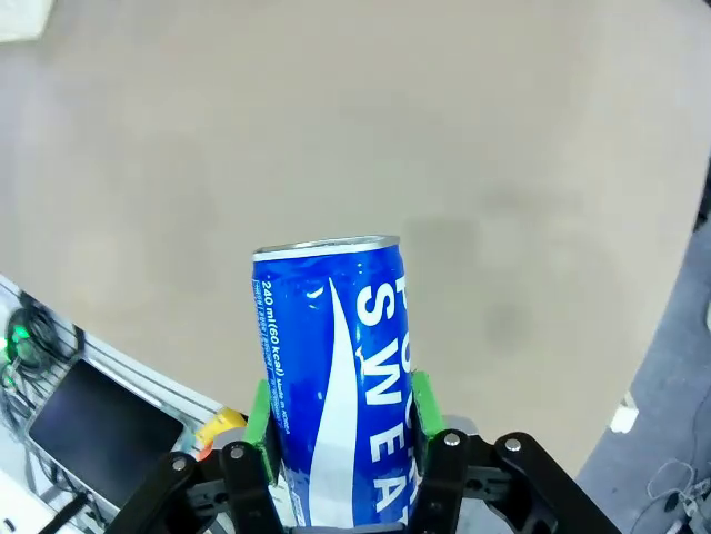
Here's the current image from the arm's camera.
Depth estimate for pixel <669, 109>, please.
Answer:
27.1 cm.
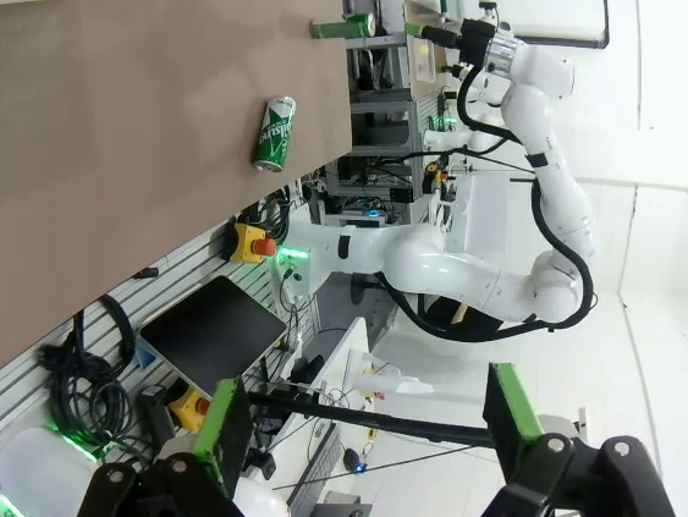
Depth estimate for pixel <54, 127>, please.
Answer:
38.2 cm.
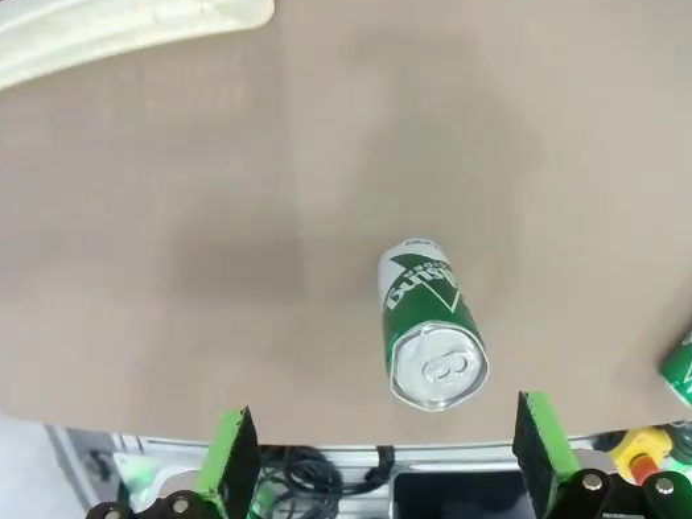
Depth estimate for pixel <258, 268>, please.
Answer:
35.9 cm.
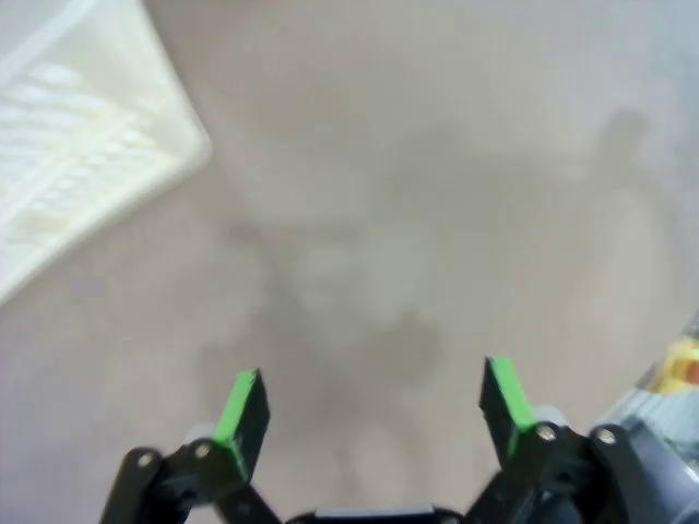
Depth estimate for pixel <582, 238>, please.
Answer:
28.0 cm.
